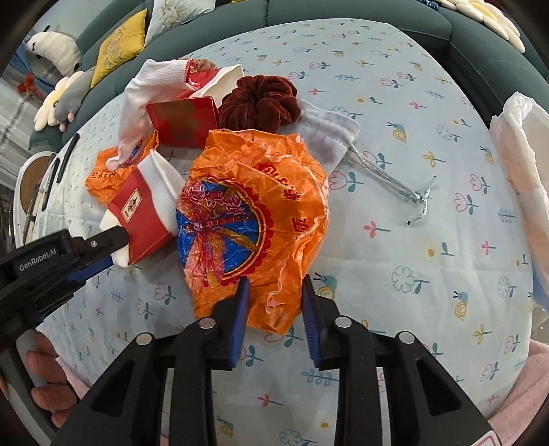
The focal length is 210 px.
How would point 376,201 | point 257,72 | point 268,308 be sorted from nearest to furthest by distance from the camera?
1. point 268,308
2. point 376,201
3. point 257,72

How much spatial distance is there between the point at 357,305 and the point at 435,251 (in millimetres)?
64

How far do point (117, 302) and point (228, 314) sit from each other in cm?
16.7

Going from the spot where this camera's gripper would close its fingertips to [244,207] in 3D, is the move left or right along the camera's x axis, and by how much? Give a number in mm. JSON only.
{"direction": "left", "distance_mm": 18}

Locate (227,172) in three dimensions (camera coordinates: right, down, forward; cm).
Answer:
(-2.7, -3.2, 11.2)

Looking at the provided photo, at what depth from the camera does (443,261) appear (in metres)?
0.109

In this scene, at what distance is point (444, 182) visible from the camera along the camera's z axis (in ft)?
0.396

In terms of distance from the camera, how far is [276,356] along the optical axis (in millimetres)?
120

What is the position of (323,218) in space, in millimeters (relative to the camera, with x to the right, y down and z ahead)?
(25, -6, 113)

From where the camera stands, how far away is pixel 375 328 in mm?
110

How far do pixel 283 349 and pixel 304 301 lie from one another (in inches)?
1.79

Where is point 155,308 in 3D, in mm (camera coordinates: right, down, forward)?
(-101, 66, 150)

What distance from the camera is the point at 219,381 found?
0.122 meters

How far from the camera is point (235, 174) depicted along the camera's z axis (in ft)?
0.366

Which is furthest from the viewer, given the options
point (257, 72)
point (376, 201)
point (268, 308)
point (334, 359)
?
point (257, 72)

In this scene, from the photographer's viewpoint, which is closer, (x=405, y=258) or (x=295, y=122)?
(x=405, y=258)

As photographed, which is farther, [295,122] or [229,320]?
[295,122]

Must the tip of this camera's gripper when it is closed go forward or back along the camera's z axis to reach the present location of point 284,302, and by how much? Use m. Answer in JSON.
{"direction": "back", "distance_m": 0.024}

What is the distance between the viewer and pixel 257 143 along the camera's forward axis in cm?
12.7

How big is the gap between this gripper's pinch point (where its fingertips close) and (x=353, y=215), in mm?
68

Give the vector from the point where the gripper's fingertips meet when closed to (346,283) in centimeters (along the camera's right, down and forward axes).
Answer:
(4.2, -0.4, -0.7)

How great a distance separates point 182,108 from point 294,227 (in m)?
0.139

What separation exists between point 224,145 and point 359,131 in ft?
0.316

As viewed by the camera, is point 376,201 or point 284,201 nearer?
point 284,201

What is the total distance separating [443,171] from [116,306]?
319mm

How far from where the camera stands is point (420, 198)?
0.398 feet

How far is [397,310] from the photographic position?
11.0cm
